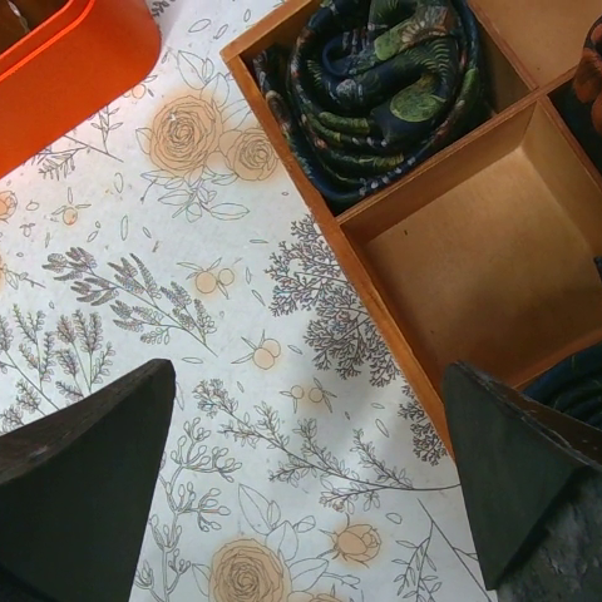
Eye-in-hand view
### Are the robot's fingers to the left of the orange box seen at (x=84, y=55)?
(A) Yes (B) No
B

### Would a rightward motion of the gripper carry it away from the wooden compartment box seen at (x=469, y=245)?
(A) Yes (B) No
B

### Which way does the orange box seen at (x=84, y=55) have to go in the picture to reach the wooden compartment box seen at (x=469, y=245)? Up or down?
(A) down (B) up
A

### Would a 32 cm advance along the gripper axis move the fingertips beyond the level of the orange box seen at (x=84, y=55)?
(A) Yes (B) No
A

